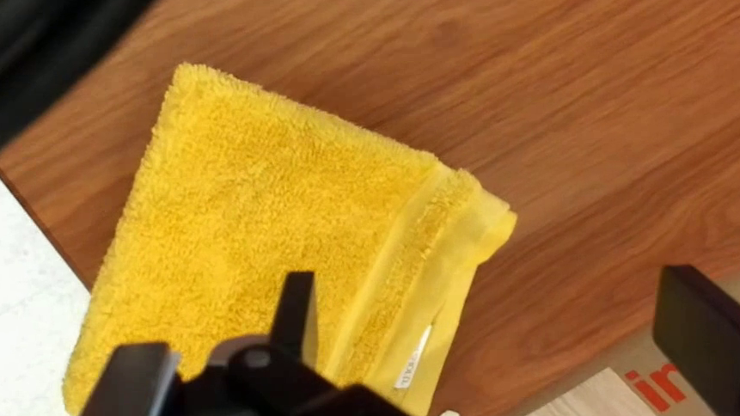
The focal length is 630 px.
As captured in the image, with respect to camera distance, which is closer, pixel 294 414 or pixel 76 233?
pixel 294 414

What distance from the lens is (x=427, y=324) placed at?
0.949 ft

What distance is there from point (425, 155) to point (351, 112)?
0.146 feet

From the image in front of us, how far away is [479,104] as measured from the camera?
306mm

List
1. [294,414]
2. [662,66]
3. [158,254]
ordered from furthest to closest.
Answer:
1. [662,66]
2. [158,254]
3. [294,414]

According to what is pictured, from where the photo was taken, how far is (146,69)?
0.27 metres

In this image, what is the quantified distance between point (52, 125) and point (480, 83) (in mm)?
190

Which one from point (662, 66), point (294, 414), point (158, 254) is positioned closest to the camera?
point (294, 414)

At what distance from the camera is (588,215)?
33.7cm

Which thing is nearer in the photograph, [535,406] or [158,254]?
[158,254]

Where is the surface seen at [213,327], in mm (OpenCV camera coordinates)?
(-68, 52, 276)

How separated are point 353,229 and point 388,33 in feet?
0.30

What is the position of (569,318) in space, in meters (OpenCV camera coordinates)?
(0.113, 0.063, 0.353)

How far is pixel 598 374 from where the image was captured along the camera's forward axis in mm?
354

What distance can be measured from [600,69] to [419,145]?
9.9 cm

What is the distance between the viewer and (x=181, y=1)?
0.26 meters

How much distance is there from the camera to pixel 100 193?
27.9cm

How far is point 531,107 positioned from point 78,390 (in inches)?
9.63

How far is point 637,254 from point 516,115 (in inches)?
4.43

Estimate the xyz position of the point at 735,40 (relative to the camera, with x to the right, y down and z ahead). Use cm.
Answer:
(19.0, -8.7, 32.6)

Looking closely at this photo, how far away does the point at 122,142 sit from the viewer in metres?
0.28

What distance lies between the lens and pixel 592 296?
0.35 meters

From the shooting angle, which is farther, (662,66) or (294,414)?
(662,66)
